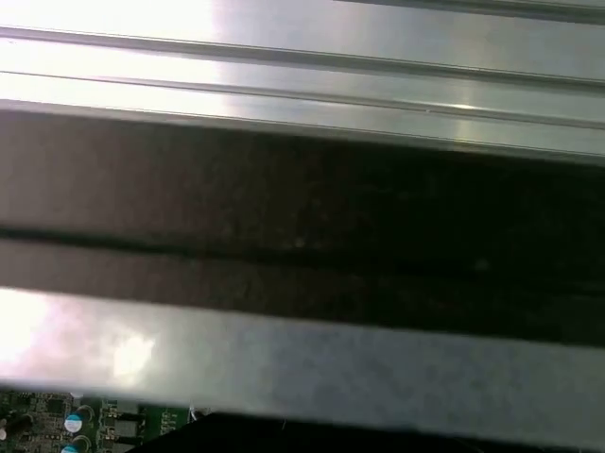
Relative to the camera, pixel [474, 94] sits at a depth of 199mm.
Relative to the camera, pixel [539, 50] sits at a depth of 194mm.
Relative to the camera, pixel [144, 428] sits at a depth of 171mm.
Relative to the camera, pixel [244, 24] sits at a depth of 198mm.
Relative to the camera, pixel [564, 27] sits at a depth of 194mm.
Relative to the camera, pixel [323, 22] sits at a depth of 198mm.
